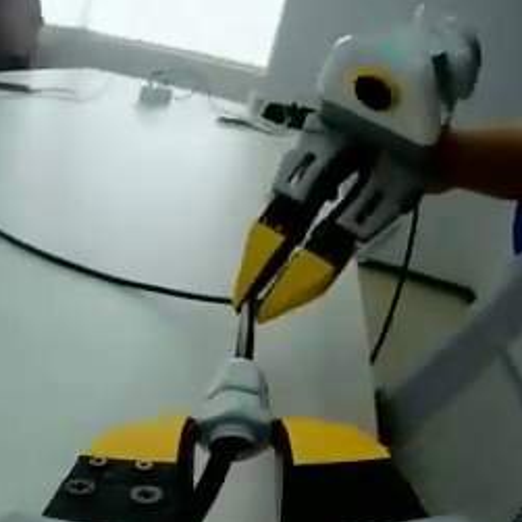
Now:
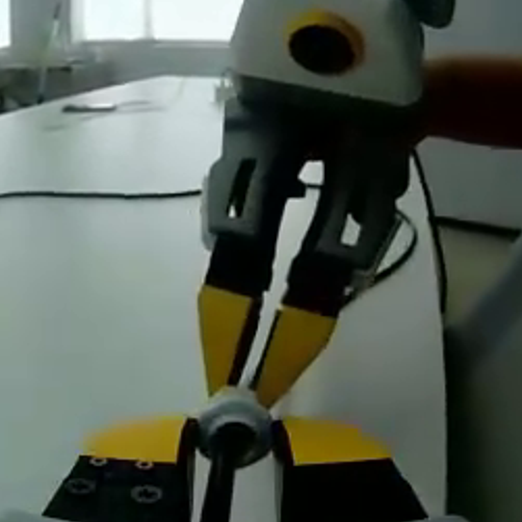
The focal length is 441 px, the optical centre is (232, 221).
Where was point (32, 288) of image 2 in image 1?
out of view
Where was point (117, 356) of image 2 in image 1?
[6, 381]
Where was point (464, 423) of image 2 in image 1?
hidden
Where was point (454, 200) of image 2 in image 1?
hidden
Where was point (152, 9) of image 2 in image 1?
out of view
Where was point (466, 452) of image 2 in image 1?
out of view
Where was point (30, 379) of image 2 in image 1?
out of view
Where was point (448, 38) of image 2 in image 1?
hidden
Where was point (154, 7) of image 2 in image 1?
out of view
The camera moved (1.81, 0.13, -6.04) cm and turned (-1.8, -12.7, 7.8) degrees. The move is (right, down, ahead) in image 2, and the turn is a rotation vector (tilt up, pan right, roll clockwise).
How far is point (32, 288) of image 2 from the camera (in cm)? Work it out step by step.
In image 1: out of view, so can't triangulate
Depth: about 40.0 cm
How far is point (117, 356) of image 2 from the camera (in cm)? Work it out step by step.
In image 1: (6, 381)
Lens distortion: too large to triangulate
Depth: about 32.1 cm
